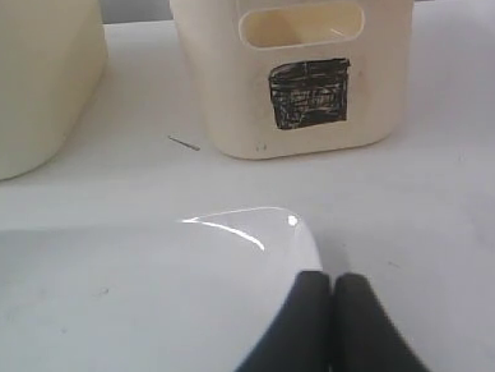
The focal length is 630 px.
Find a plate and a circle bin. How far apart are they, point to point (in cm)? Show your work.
Plate: pixel (75, 341), depth ≈ 33.1 cm
Circle bin: pixel (295, 31), depth ≈ 61.1 cm
Offset across the image ≈ 23.4 cm
Depth offset = 61.1 − 33.1 = 28.0 cm
Distance = √(offset across the image² + depth offset²) = √(23.4² + 28.0²) = 36.5 cm
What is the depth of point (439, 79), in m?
0.553
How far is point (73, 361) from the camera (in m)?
0.320
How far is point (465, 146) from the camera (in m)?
0.462
